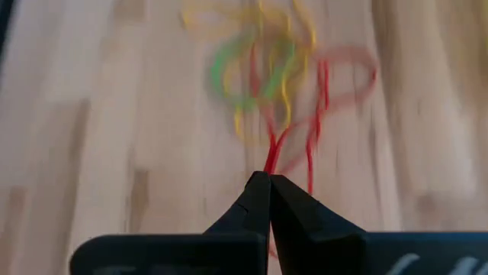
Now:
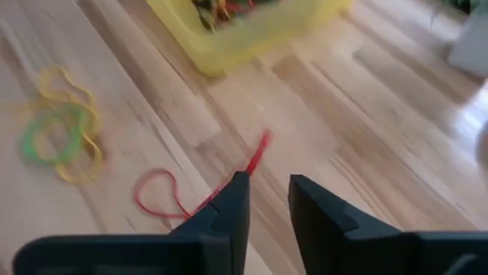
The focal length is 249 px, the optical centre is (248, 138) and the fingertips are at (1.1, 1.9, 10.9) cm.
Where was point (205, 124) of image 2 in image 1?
[451, 169]
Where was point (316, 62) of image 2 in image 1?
out of view
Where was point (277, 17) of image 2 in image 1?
out of view
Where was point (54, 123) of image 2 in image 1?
[256, 51]
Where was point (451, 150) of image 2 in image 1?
out of view
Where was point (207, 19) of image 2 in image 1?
out of view
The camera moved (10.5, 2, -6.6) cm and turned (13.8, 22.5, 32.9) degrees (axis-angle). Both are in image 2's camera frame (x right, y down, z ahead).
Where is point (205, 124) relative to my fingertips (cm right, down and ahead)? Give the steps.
Same point in image 1: (451, 169)
Lens distortion: small
Without the rotation = (451, 169) rotated by (-13.8, -22.5, -32.9) degrees = (330, 146)
Disparity in x = 330 − 205 = 125 px
Pixels from centre = 330 − 248 = 82 px
Depth = (focal length × move right − pixels from centre × move ahead) ÷ disparity = (249 × 10.5 − 82 × (-6.6)) ÷ 125 = (2614.5 − (-541.2)) ÷ 125 = 3155.7 ÷ 125 = 25.2 cm
Right of the camera = (x − centre x) × depth ÷ focal length = (205 − 248) × 25.2 ÷ 249 = -4.4 cm
Down from the camera = (y − centre y) × depth ÷ focal length = (124 − 138) × 25.2 ÷ 249 = -1.4 cm
From the fingertips = (right, down, depth) − fingertips = (-4.4, -1.4, 25.2) − (1.1, 1.9, 10.9) = (-5.5, -3.3, 14.3) cm
Is that point where the fingertips would close? no
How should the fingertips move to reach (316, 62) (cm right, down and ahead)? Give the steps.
Same point in image 1: out of view, so can't triangulate
Depth by eye ≈ 28.6 cm
Right of the camera = (x − centre x) × depth ÷ focal length = (316 − 248) × 28.6 ÷ 249 = 7.8 cm
Down from the camera = (y − centre y) × depth ÷ focal length = (62 − 138) × 28.6 ÷ 249 = -8.7 cm
From the fingertips = (right, down, depth) − fingertips = (7.8, -8.7, 28.6) − (1.1, 1.9, 10.9) = (6.7, -10.6, 17.7) cm
Is that point where the fingertips would close? no
